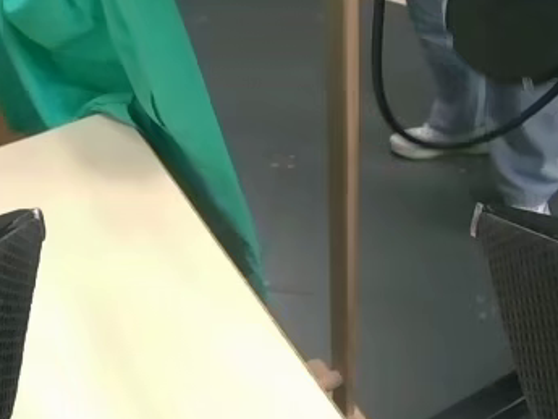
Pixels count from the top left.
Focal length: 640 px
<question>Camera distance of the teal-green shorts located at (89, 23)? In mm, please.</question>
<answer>463</answer>
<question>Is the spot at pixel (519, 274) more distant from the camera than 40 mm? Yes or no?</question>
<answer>yes</answer>
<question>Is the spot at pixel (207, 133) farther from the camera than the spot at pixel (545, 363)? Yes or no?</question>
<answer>yes</answer>
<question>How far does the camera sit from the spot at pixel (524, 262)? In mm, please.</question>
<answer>95</answer>
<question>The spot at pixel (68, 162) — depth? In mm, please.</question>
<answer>465</answer>
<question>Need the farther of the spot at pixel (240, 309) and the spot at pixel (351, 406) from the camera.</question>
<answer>spot at pixel (351, 406)</answer>
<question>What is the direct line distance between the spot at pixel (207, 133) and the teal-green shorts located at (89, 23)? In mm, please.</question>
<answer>123</answer>
